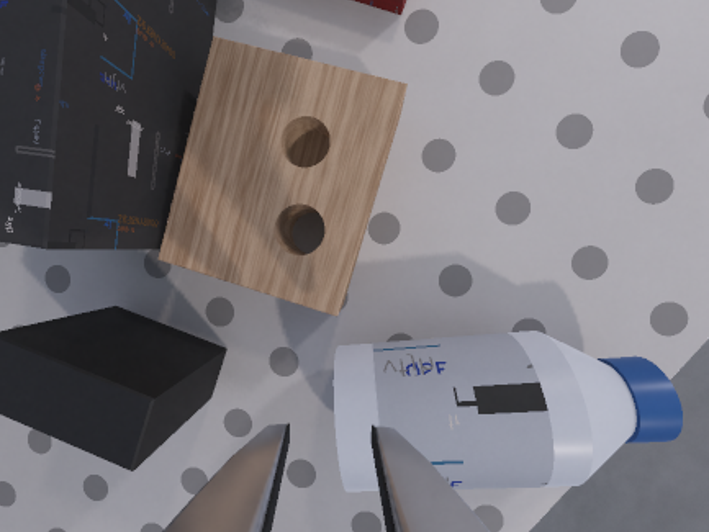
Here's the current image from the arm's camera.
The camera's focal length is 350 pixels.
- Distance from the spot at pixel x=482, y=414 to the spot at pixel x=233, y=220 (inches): 5 inches
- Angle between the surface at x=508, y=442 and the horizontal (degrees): 1 deg
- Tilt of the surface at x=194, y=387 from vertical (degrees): 0 deg
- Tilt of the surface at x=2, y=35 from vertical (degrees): 90 deg
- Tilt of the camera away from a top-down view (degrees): 4 deg
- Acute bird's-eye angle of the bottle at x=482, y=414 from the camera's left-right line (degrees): 6 deg
